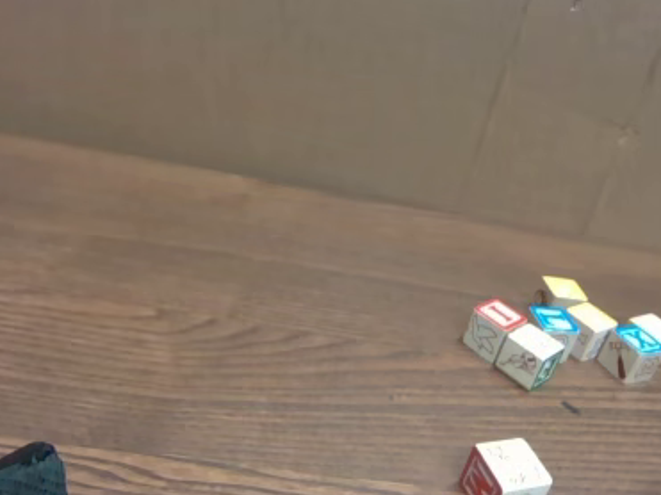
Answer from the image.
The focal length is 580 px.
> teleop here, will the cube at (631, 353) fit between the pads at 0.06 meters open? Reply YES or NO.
YES
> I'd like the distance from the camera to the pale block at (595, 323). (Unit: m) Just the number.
0.429
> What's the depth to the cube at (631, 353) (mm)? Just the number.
415
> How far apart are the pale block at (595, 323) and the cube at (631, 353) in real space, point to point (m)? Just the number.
0.032
